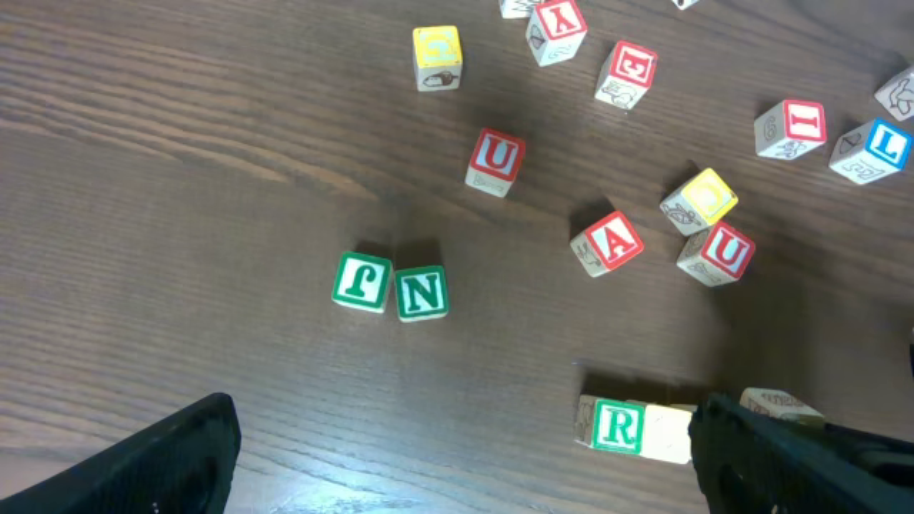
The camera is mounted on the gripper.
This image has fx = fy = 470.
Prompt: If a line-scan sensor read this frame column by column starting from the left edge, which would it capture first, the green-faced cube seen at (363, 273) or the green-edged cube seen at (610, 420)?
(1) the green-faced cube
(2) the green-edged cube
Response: (1) the green-faced cube

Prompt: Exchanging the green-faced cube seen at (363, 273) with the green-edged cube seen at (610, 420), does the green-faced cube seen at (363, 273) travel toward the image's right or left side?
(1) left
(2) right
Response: (2) right

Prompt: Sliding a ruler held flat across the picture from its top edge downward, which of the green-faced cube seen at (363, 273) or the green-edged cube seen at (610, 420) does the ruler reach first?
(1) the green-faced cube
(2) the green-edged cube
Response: (1) the green-faced cube

